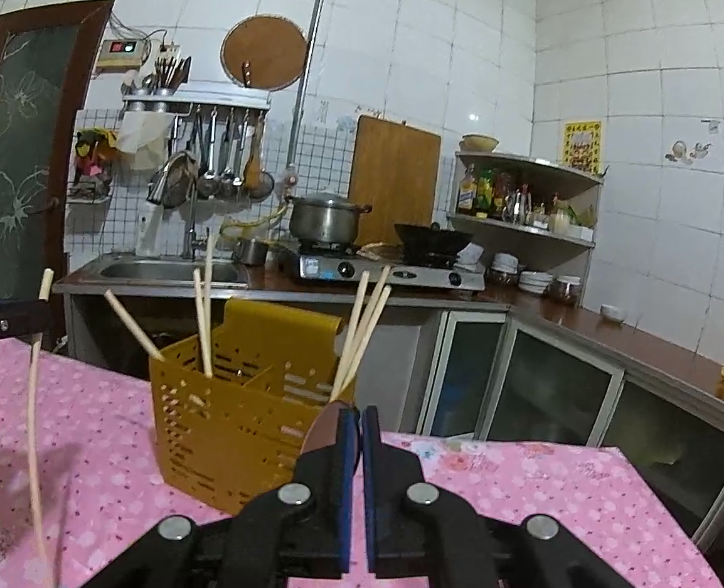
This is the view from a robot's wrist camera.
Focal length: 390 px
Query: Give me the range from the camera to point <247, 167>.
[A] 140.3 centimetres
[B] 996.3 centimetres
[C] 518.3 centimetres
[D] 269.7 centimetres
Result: [A] 140.3 centimetres
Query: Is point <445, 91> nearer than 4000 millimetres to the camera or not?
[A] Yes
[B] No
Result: [A] Yes
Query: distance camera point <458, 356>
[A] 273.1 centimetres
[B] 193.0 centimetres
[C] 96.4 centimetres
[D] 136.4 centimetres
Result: [D] 136.4 centimetres
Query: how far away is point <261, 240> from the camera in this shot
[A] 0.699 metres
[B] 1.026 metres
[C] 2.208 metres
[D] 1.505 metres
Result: [D] 1.505 metres
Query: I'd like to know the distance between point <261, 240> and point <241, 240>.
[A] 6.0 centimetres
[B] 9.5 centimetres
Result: [B] 9.5 centimetres
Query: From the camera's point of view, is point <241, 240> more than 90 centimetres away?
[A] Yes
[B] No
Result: [A] Yes
